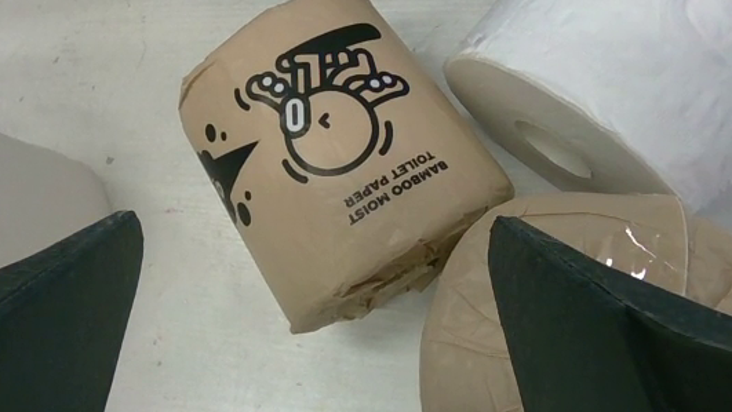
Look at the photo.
Is the white roll seen at 627,72 right of the gripper or left of it? Answer: right
Side of the printed tan roll seen at 356,172 with respect to the end effector: left or right? Answer: right
Please estimate how far the printed tan roll seen at 356,172 lies ahead of the gripper tips along its pointing axis. Answer in cm. Round it. Answer: 5
